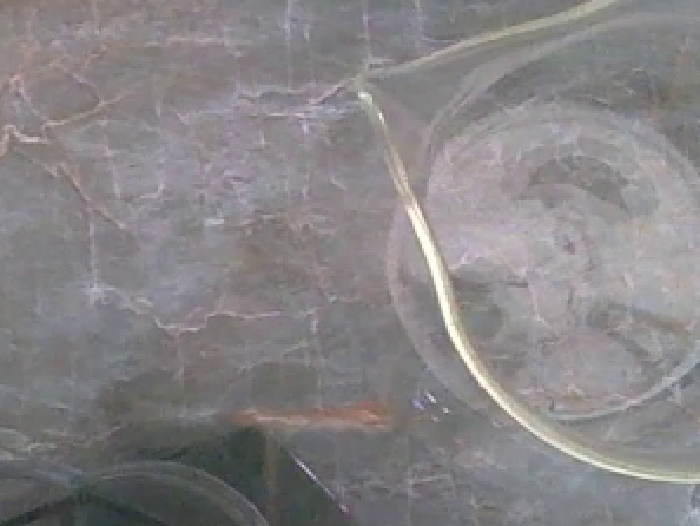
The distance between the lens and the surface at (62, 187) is 26.1 centimeters.
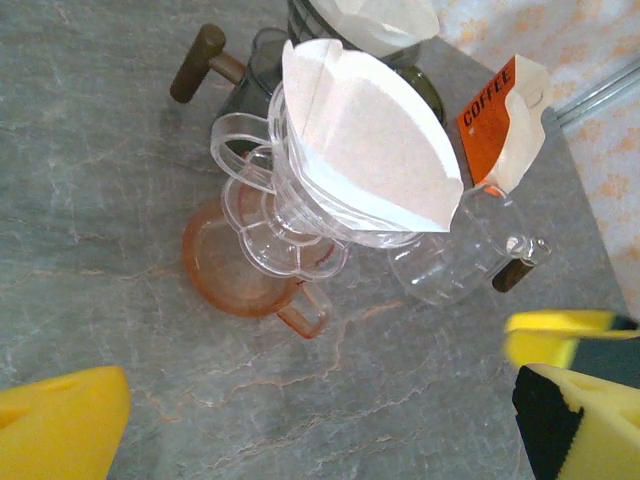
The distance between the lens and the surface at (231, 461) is 26.7 centimeters.
